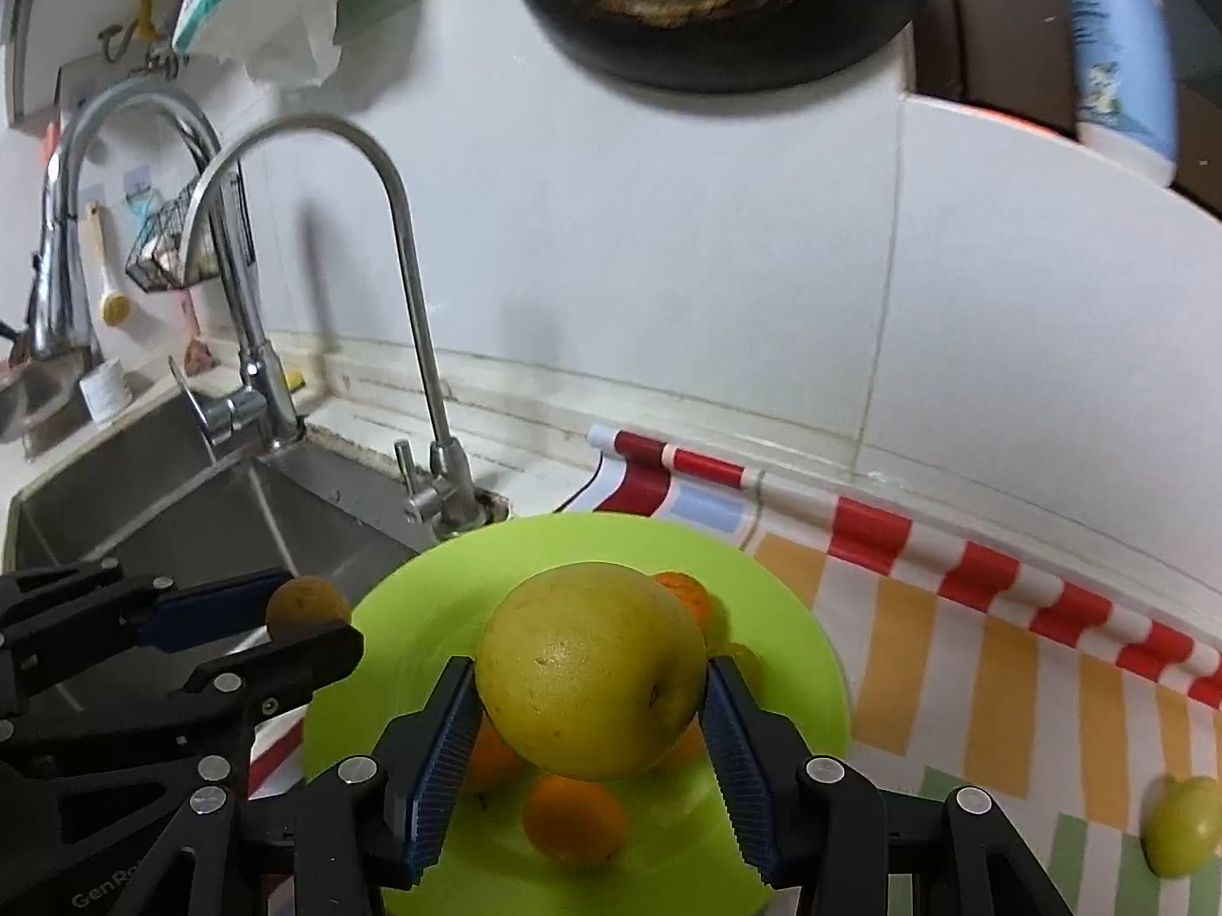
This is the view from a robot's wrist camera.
> Tell me if the large yellow-green fruit @ <589, 660> is wider than 0.03 meters. Format: JSON
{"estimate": true}
> Give me the depth of the large yellow-green fruit @ <589, 660>. In m, please. Format: JSON
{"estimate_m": 0.098}
> How far does the camera sit from the sink faucet @ <229, 414>? In m, please. Format: JSON
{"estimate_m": 0.403}
